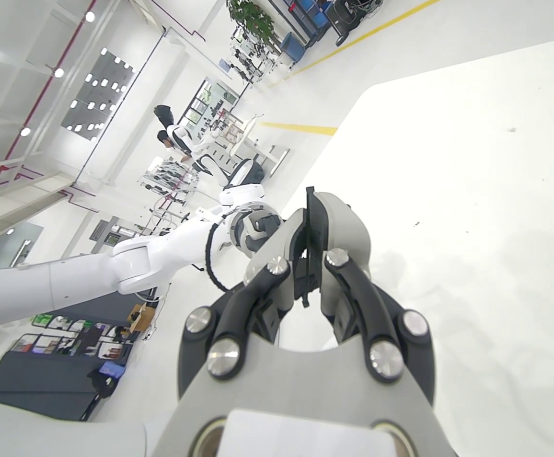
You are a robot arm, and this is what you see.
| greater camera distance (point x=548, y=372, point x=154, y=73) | point x=154, y=73 |
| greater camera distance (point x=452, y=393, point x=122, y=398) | point x=122, y=398 |
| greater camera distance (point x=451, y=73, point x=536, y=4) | point x=536, y=4 |
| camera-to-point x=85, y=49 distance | 4968 mm |
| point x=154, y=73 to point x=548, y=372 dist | 7428 mm |
